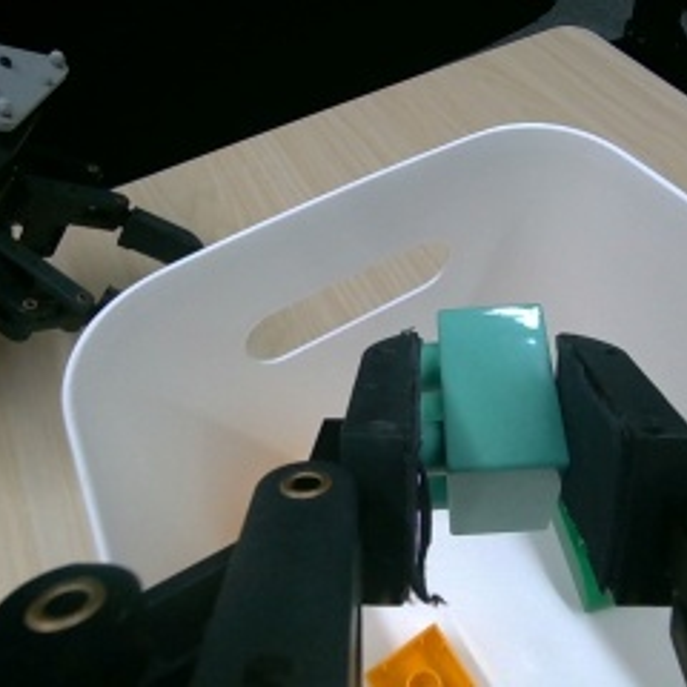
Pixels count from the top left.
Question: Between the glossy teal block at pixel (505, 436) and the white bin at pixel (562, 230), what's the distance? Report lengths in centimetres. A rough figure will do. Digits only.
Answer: 16

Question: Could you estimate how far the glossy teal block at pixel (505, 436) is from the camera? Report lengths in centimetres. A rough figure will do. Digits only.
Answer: 9

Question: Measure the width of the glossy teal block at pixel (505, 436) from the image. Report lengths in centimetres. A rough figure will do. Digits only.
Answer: 2

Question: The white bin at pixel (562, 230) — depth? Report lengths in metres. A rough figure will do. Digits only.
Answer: 0.23

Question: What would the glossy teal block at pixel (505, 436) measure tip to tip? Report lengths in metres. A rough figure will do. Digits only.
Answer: 0.04

